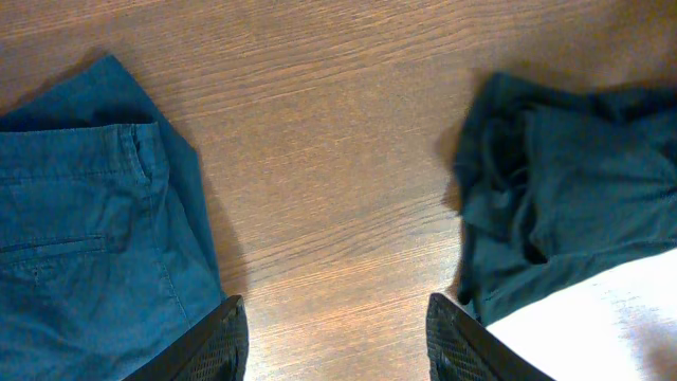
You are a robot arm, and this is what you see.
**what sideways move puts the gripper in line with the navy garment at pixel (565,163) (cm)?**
right: 21.4

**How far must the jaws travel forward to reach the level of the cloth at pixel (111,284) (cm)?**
16.0

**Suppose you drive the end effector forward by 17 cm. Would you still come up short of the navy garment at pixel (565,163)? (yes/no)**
yes

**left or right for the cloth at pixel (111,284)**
left

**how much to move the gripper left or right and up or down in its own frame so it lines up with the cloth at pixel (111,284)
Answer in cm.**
left: 19.9 / down: 13.2

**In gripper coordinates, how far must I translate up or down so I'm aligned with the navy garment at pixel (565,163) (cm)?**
down: 4.7

